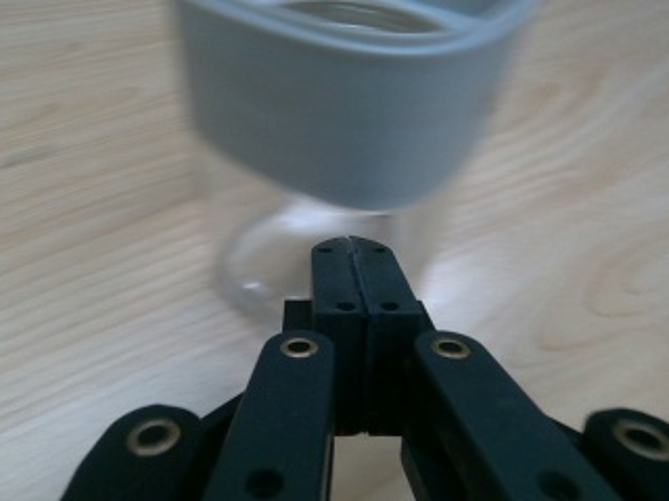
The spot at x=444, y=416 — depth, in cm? 6.2 cm
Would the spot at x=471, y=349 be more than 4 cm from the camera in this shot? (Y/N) Y
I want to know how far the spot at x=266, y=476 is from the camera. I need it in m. 0.049 m
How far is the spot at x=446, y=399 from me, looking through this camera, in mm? 62 mm
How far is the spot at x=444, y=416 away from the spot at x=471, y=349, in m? 0.016 m
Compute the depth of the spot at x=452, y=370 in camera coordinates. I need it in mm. 68 mm
